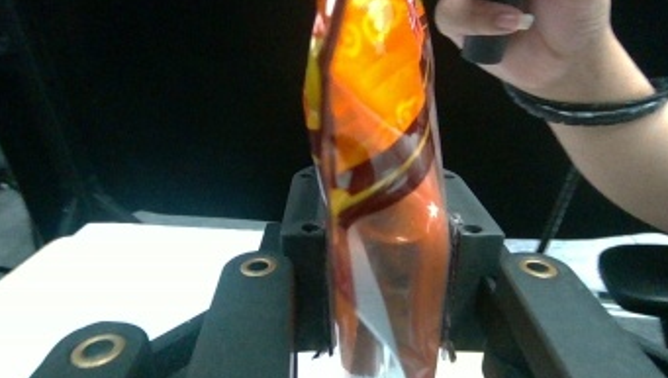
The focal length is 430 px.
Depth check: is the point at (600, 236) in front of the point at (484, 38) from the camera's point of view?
no
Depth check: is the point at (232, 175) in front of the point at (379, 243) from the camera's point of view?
no
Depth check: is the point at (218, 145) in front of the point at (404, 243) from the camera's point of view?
no
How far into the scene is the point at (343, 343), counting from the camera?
7.9 cm or so.
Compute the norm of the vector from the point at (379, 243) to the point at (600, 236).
About 150.8 cm apart.
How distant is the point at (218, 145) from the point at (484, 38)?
That's roughly 111.0 cm.
